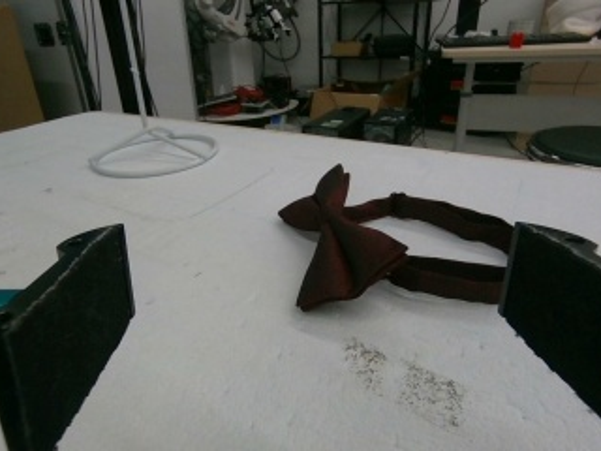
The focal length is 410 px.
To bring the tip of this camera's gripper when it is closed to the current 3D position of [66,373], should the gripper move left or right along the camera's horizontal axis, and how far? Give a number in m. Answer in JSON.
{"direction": "left", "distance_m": 0.041}

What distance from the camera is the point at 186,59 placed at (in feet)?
8.169

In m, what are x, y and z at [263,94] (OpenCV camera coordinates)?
(-0.300, -1.057, 3.289)

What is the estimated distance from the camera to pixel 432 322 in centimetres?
19.6

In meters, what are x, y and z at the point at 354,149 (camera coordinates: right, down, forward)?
(0.055, -0.080, 0.431)

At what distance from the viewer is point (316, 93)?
2.839 m

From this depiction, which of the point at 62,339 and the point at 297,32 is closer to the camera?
the point at 62,339

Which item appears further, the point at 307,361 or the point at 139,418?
the point at 307,361

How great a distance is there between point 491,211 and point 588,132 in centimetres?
102.2

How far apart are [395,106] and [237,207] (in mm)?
2585

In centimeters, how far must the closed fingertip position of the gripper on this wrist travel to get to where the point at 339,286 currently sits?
8.5

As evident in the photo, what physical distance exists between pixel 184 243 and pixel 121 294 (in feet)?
0.598

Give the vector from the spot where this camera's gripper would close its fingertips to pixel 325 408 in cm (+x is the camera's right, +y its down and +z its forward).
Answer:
(0.8, 6.3, 4.2)

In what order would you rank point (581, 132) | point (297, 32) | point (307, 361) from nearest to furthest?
point (307, 361) → point (581, 132) → point (297, 32)

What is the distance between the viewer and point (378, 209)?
0.289 metres

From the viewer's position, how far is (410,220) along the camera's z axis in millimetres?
287

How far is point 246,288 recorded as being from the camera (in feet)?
0.729

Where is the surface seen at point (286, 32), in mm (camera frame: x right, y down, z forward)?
(-114, -1520, 3209)

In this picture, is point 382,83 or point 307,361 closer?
point 307,361

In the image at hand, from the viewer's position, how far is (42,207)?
0.329 meters

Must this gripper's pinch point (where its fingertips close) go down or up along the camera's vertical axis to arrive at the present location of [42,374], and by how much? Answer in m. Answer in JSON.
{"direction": "down", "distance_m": 0.017}

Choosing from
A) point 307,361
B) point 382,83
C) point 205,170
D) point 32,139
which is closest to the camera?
point 307,361

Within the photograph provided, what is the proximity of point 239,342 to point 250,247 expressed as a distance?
86 mm

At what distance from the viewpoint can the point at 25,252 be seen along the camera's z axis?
263 millimetres

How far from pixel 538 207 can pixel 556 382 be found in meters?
0.168

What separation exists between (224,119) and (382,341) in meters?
2.989

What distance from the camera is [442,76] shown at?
2.617m
